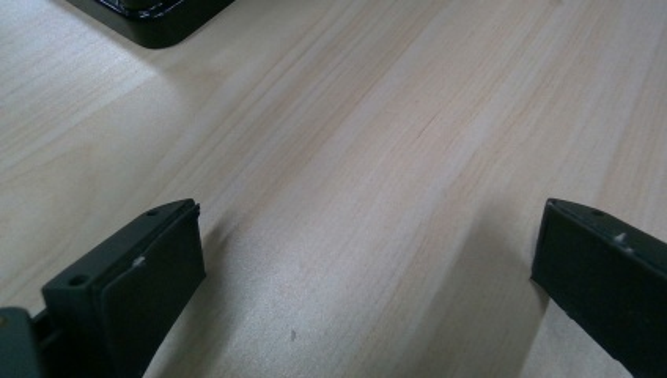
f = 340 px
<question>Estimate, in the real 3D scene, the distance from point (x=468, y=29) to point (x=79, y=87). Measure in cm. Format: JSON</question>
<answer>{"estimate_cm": 15.5}</answer>
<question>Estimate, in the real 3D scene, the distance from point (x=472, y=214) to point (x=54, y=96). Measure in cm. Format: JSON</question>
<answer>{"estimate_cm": 15.3}</answer>
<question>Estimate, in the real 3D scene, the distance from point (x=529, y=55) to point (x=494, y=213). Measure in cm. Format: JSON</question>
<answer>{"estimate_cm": 7.3}</answer>
